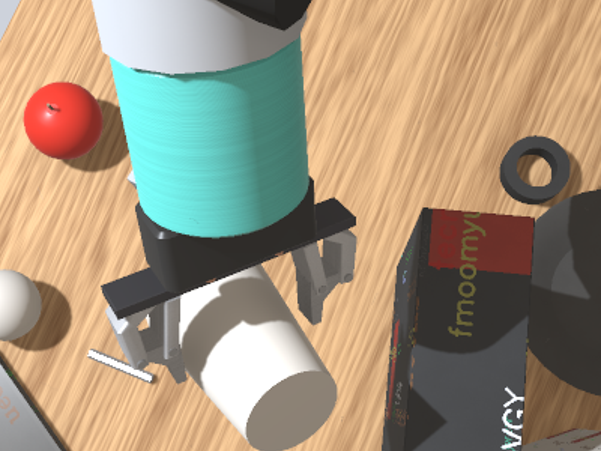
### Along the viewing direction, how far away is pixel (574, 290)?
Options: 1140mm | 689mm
689mm

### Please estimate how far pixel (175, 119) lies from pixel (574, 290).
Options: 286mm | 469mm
469mm

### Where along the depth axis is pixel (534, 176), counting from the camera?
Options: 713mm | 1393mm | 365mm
713mm

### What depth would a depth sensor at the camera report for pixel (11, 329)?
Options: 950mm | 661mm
661mm

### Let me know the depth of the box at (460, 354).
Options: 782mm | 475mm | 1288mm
475mm

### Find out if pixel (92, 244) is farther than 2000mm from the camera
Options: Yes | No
No

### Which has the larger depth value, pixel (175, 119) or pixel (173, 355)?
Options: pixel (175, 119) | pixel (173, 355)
pixel (173, 355)

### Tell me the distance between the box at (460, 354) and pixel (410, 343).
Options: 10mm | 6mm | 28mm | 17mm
28mm

